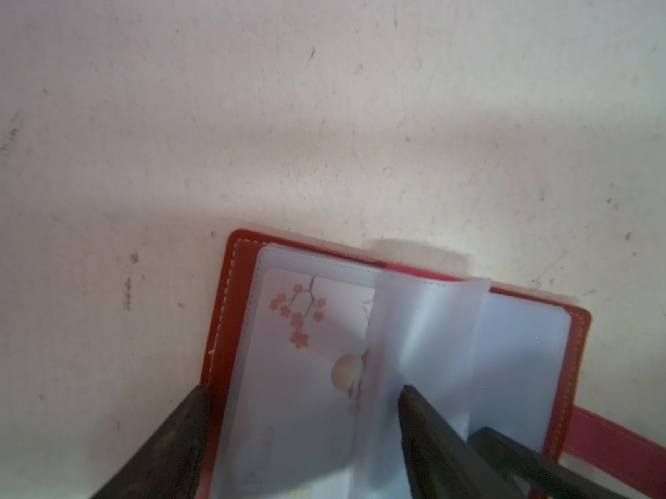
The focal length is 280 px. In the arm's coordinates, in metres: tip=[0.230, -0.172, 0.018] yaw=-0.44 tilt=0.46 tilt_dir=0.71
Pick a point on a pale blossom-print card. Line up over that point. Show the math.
Pale blossom-print card: pixel (288, 449)
Where the gripper would land: (300, 404)
Error right in the image ≈ -0.003 m
Error up in the image ≈ -0.015 m
Image right, in the arm's axes = (cos(yaw), sin(yaw)) = (cos(-0.44), sin(-0.44)) = (0.905, -0.426)
Image up, in the arm's axes = (-sin(yaw), cos(yaw)) = (0.426, 0.905)
Move = error right * image right + error up * image up = -0.003 * (0.905, -0.426) + (-0.015) * (0.426, 0.905) = (-0.009, -0.012) m
Goal = tip + move = (0.230, -0.172) + (-0.009, -0.012) = (0.221, -0.184) m
Distance to move = sqrt((-0.009)^2 + (-0.012)^2) = 0.015 m
Lined up to begin with (within 0.02 m)? 0.015 < 0.02, so yes
